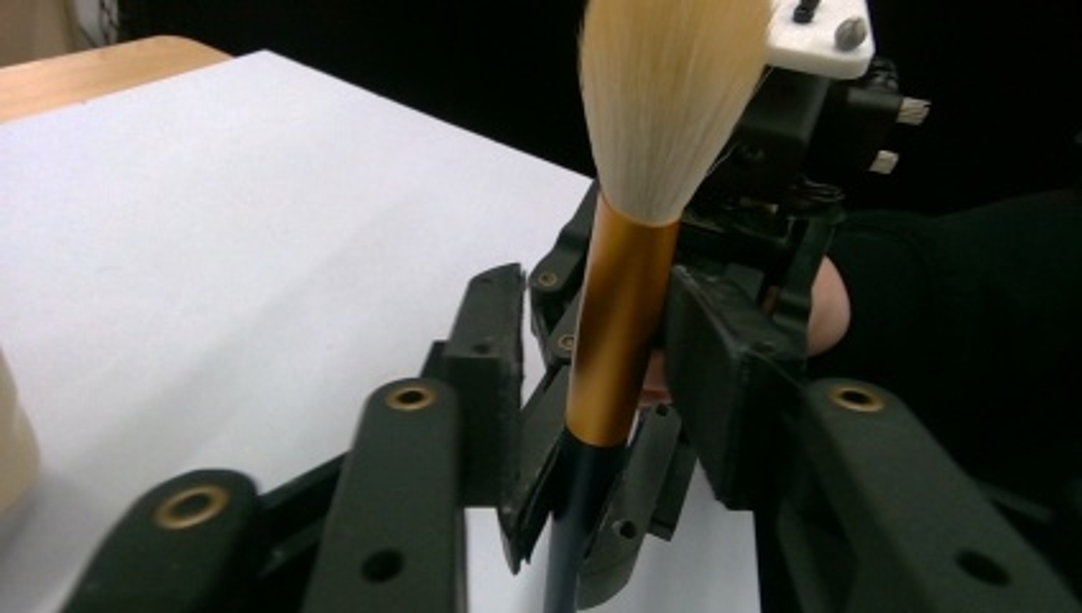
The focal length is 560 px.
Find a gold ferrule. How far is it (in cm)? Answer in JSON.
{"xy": [629, 261], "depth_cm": 8.9}
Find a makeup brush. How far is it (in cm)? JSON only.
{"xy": [669, 100], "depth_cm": 7.5}
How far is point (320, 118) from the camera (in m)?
0.464
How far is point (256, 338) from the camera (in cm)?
27.6
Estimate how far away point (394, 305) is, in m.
0.323
